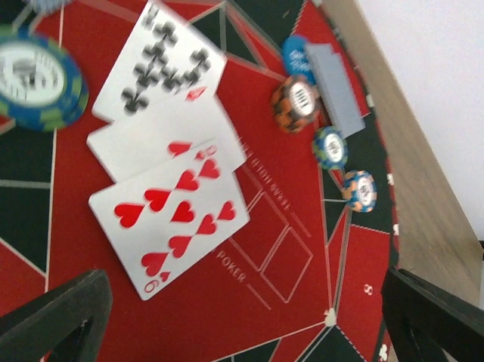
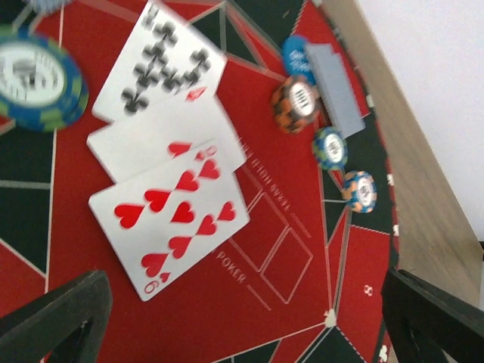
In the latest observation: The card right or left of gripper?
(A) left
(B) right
(A)
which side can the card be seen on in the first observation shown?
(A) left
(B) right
(A)
